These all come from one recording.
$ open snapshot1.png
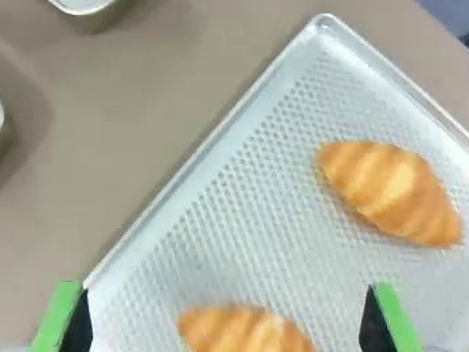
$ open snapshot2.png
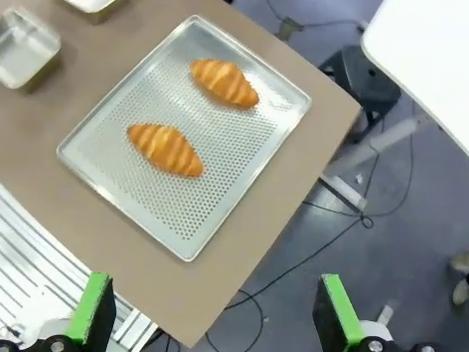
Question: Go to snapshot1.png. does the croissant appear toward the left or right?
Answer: Right

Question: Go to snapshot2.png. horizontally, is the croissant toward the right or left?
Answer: Left

